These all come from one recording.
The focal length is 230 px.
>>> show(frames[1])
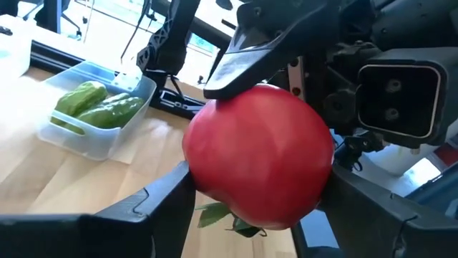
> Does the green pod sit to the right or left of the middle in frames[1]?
left
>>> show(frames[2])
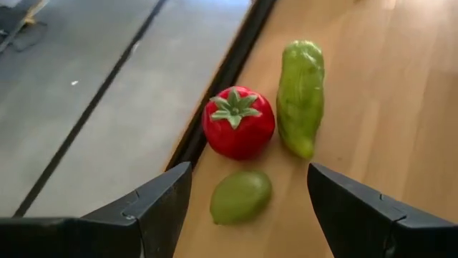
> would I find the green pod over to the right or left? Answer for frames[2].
right
